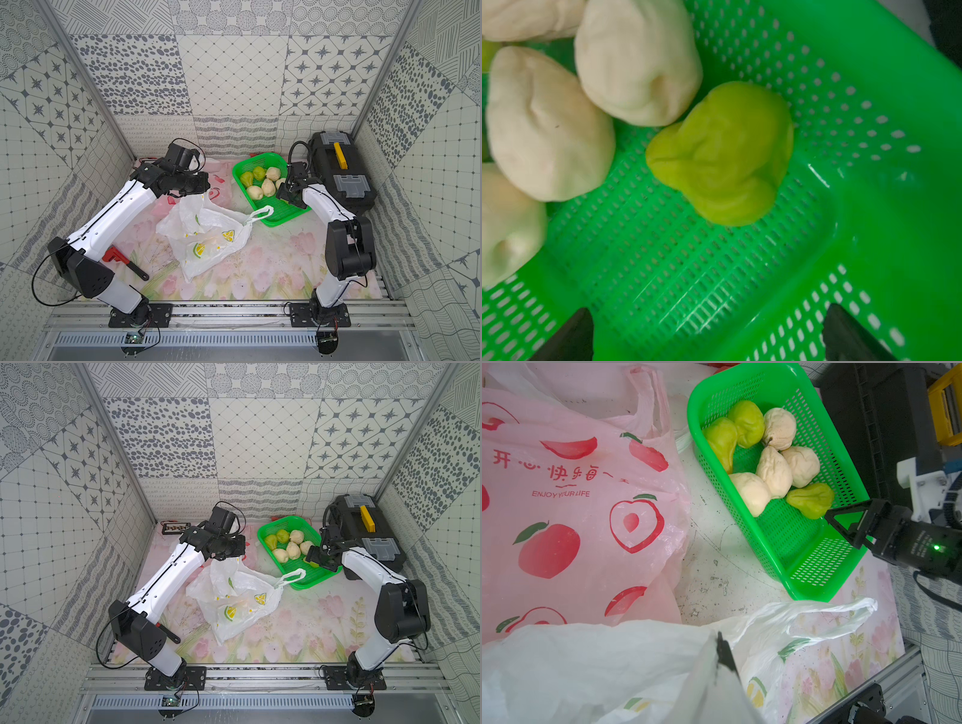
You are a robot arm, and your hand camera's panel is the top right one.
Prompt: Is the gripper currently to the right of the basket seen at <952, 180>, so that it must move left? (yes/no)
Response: No.

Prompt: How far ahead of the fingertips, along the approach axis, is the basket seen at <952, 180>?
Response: The fingertips would come level with the basket seen at <952, 180> after a forward move of 0.6in.

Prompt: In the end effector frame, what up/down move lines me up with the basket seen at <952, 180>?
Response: To line the gripper up with the basket seen at <952, 180> in its own frame, it must move 1.7in up.

